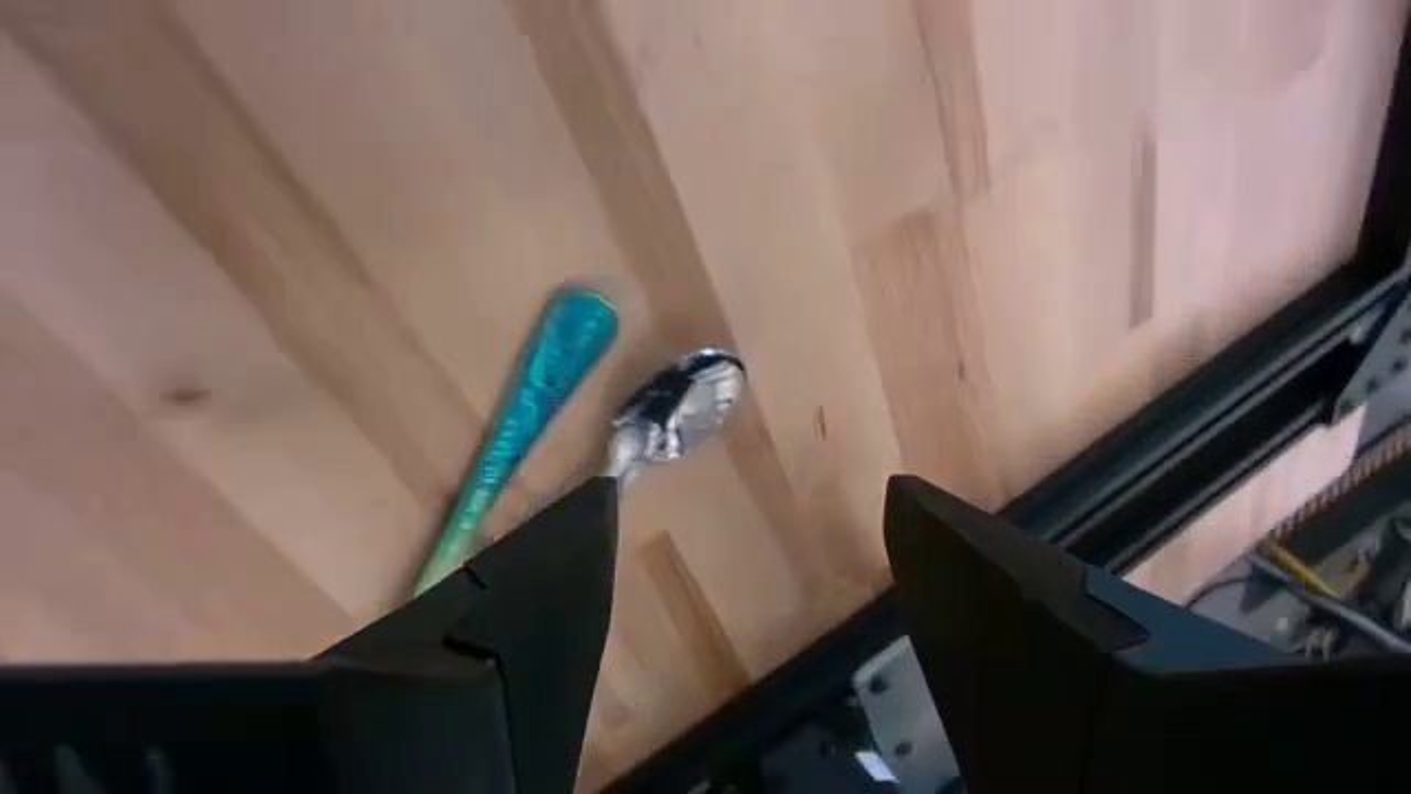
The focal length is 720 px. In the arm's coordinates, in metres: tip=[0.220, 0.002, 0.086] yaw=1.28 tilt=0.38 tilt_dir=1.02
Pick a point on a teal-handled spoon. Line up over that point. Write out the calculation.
Teal-handled spoon: at (576, 331)
Going straight down, the gripper lands at: (613, 318)
Gap right in the picture: about -0.011 m
Gap up in the picture: about -0.003 m
Picture right, in the arm's axes = (cos(yaw), sin(yaw)) = (cos(1.28), sin(1.28)) = (0.287, 0.958)
Picture up, in the arm's axes = (-sin(yaw), cos(yaw)) = (-0.958, 0.287)
Move = gap right * picture right + gap up * picture up = -0.011 * (0.287, 0.958) + (-0.003) * (-0.958, 0.287) = (0.000, -0.011) m
Goal = tip + move = (0.220, 0.002) + (0.000, -0.011) = (0.220, -0.009) m
Length of the move = sqrt(0.000^2 + (-0.011)^2) = 0.011 m
Lined up before the move (within 0.02 m)? 0.011 < 0.02, so yes
